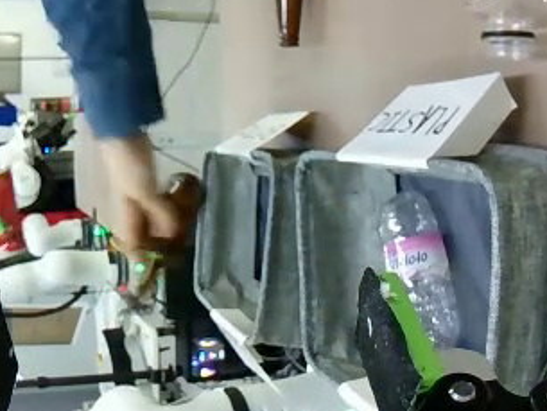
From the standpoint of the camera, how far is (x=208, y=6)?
2.89 m

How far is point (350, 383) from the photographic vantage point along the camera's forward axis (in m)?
0.58

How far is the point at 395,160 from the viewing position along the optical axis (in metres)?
0.48

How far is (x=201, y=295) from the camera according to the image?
917mm

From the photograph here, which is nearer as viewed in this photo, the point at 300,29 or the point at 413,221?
the point at 413,221

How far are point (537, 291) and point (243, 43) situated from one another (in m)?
0.71

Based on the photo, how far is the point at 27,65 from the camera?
18.484 feet

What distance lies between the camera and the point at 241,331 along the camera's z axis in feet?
2.52

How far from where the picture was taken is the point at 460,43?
0.55 meters

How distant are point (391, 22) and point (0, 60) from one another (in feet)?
18.62

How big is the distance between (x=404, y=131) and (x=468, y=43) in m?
0.11

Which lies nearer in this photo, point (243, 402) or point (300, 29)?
point (300, 29)

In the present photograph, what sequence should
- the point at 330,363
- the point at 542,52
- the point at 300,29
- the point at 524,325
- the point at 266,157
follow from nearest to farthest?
the point at 524,325
the point at 542,52
the point at 330,363
the point at 266,157
the point at 300,29

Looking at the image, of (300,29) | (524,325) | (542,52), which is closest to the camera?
(524,325)

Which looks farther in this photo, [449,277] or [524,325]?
[449,277]

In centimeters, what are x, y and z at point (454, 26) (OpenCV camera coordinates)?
(16.5, -15.4, 55.3)

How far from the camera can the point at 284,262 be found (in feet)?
2.37

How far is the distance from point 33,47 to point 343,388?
18.992 ft

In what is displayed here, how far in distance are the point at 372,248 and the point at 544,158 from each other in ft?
0.84

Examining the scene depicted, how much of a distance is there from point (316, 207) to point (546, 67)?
0.27m

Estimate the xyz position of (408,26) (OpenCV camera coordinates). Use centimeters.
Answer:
(13.5, -17.1, 61.6)

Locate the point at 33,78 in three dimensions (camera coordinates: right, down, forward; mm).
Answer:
(-2201, -1169, 5655)

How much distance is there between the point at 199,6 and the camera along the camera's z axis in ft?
9.61
